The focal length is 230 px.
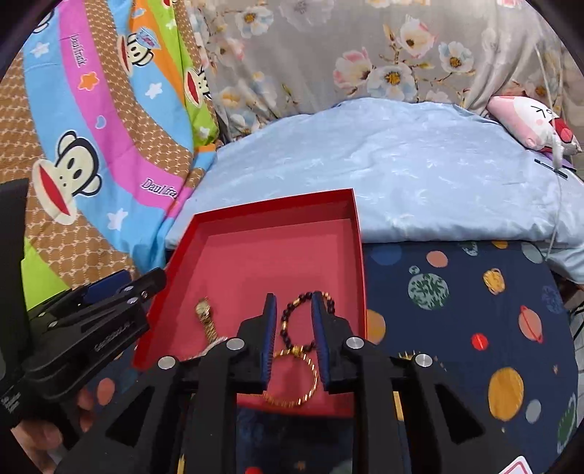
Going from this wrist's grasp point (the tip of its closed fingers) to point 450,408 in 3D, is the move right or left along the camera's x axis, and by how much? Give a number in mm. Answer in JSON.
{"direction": "right", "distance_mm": 47}

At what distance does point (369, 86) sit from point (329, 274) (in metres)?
0.91

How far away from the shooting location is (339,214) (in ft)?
0.97

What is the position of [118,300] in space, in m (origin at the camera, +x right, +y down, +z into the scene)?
(-0.099, 0.031, 0.097)

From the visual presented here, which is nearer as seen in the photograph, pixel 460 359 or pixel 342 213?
pixel 460 359

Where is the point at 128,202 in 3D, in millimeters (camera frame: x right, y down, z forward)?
(-391, -103, 426)

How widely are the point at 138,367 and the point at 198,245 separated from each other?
0.669 feet

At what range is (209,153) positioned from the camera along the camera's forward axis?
27.36 inches

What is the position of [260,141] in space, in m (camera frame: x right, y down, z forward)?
(-0.125, -0.393, 0.785)

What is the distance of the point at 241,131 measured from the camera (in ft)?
3.32

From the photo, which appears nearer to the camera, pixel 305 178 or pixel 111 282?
pixel 111 282

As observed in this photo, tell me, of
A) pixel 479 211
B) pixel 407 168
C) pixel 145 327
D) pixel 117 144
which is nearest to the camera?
pixel 145 327

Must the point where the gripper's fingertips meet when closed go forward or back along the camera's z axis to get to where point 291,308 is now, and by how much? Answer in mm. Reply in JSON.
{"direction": "forward", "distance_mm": 104}

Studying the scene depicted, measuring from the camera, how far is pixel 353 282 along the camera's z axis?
0.24 meters

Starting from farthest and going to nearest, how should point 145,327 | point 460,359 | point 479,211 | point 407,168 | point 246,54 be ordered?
point 246,54 > point 407,168 > point 479,211 > point 460,359 > point 145,327

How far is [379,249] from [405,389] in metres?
0.24

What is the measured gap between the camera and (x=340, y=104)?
849 mm

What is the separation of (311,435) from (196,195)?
0.53 metres

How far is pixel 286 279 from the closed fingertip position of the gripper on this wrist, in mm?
136

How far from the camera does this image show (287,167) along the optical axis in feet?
1.64

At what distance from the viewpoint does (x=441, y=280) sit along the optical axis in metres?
0.23

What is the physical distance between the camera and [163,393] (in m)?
0.05

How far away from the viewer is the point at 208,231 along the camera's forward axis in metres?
0.35

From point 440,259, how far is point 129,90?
88.4 centimetres

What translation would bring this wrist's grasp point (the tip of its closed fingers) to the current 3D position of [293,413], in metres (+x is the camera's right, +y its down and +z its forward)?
(-0.001, 0.105, 0.023)

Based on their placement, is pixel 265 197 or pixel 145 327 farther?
pixel 265 197

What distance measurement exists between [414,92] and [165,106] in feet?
3.18
